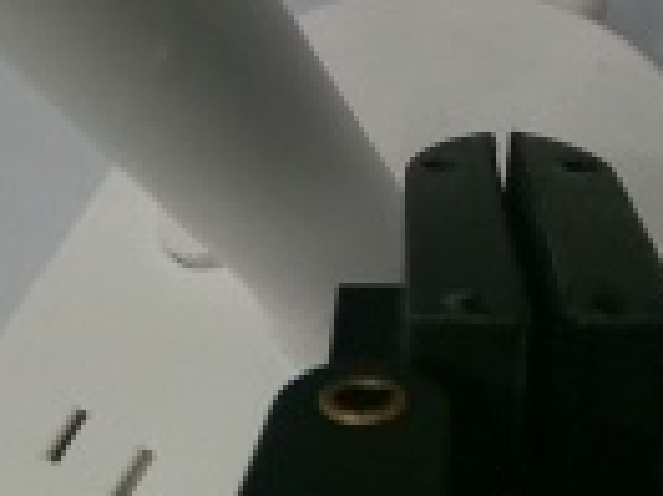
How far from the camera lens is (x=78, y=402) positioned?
15.6 centimetres

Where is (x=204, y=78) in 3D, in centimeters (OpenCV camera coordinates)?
(-1.0, -1.4, 9.1)

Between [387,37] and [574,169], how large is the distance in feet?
0.235

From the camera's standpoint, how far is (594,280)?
0.079 meters

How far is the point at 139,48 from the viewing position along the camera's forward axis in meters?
0.085

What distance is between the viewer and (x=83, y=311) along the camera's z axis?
0.534 ft

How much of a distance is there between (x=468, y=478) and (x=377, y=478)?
1.4cm

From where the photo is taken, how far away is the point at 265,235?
0.300ft

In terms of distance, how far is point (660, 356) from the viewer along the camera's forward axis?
7.4 cm

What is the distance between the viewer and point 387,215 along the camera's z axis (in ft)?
0.336

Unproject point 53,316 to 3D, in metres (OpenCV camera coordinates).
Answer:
(-0.040, 0.010, 0.164)

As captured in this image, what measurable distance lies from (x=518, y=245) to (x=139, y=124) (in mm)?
33

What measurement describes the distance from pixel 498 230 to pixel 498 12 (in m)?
0.082

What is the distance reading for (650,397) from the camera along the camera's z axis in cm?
7.5

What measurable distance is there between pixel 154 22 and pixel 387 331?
0.030 meters

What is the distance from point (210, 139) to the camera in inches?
3.83

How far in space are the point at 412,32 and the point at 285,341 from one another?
0.172 ft

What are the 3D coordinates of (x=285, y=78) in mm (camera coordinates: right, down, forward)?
(-4, -15, 99)

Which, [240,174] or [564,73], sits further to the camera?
[564,73]
